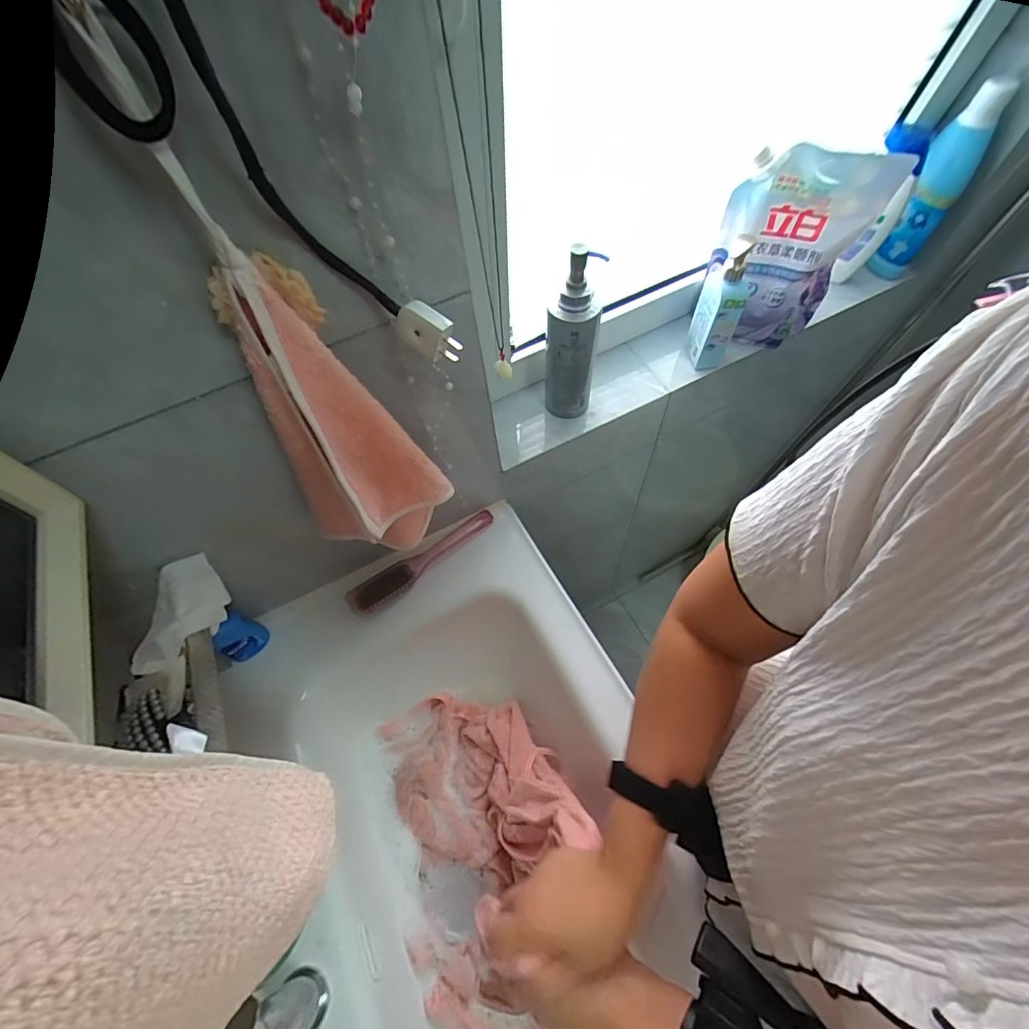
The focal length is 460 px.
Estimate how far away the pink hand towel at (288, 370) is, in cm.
40.3
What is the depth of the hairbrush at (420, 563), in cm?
65.8
